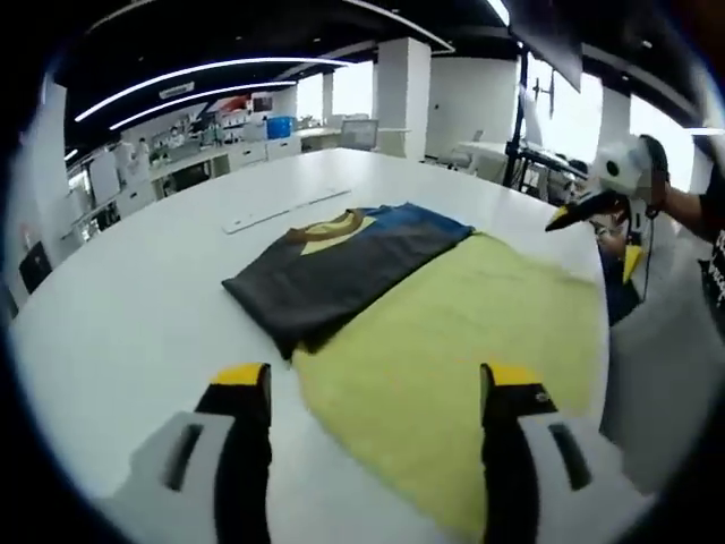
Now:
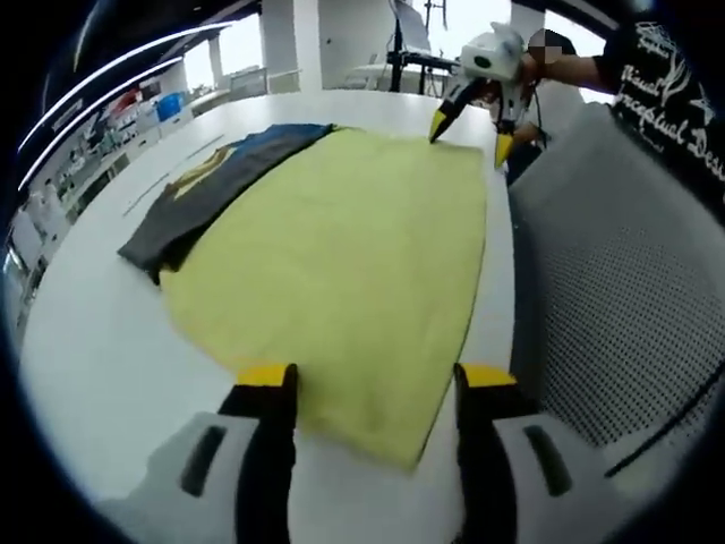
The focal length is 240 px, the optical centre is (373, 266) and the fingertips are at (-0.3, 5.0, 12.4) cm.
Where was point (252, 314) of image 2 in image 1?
[409, 435]
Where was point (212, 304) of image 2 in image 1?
[364, 412]
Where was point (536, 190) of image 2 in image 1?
[629, 342]
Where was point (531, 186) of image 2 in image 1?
[626, 338]
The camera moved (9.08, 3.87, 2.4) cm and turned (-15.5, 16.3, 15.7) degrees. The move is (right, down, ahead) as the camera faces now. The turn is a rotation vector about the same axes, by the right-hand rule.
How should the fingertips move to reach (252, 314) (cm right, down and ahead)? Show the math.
Same point in image 1: (409, 435)
Lens distortion: too large to triangulate
Depth ≈ 14.4 cm
Right of the camera ≈ -8.1 cm
Down from the camera ≈ 3.2 cm
From the fingertips = (right, down, depth) - fingertips = (-8.1, 3.2, 14.4) - (-0.3, 5.0, 12.4) = (-7.8, -1.8, 2.0) cm
Between the fingers? no
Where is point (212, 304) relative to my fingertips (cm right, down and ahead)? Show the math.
Same point in image 1: (364, 412)
Lens distortion: too large to triangulate
Depth ≈ 14.7 cm
Right of the camera ≈ -11.9 cm
Down from the camera ≈ 2.8 cm
From the fingertips = (right, down, depth) - fingertips = (-11.9, 2.8, 14.7) - (-0.3, 5.0, 12.4) = (-11.6, -2.2, 2.3) cm
Between the fingers? no
